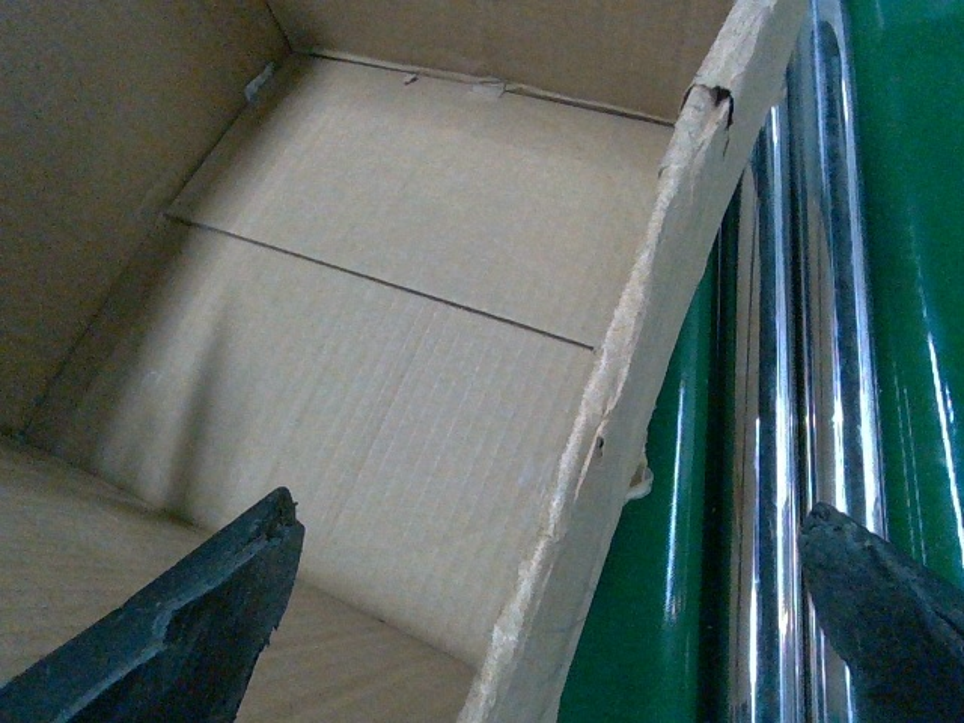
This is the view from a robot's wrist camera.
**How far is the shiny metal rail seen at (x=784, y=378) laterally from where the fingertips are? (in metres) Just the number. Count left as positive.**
-0.133

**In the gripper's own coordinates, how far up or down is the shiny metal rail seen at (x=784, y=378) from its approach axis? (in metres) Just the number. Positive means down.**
0.081

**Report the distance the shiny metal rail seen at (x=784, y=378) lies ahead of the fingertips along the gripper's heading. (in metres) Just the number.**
0.183

